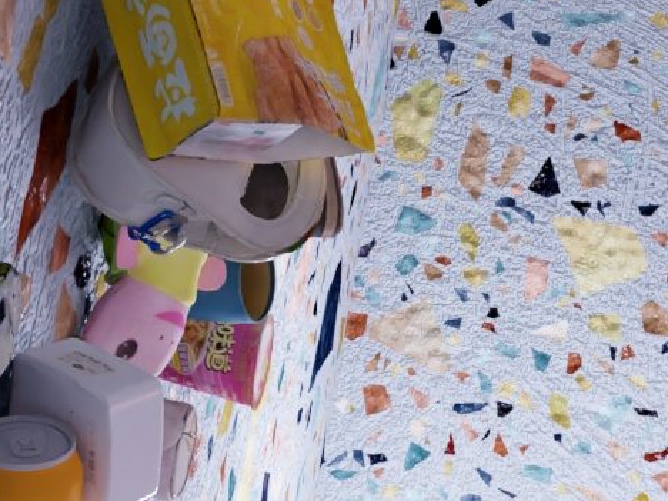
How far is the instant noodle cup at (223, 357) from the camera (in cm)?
131.8
